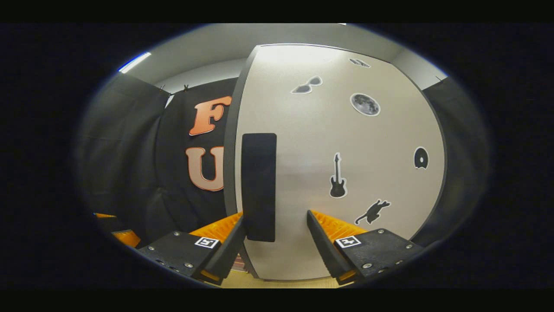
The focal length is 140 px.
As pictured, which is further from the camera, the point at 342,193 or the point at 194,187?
the point at 194,187

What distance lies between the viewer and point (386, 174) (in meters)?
0.140

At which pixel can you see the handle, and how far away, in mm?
[259, 186], 117 mm

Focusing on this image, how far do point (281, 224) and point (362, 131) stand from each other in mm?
159

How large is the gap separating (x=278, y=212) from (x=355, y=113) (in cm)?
16.4

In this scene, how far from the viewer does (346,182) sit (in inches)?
5.61

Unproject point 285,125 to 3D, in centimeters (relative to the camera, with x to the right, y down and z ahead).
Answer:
(0.8, -4.2, 14.8)

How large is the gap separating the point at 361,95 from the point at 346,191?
0.148m

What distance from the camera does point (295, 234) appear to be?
142 mm

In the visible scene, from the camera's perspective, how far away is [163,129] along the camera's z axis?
61.7cm

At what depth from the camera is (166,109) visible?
0.636 meters

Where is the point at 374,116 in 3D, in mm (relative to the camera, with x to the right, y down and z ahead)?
(130, -66, 144)

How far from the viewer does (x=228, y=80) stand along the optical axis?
75.2 centimetres

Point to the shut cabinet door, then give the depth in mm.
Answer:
(342, 143), 145 mm

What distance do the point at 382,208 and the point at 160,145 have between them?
985mm

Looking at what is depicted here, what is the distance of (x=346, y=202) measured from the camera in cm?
14.1

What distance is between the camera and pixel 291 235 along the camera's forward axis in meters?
0.142

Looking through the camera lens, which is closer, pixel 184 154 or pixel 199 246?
pixel 199 246

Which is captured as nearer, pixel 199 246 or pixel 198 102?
pixel 199 246
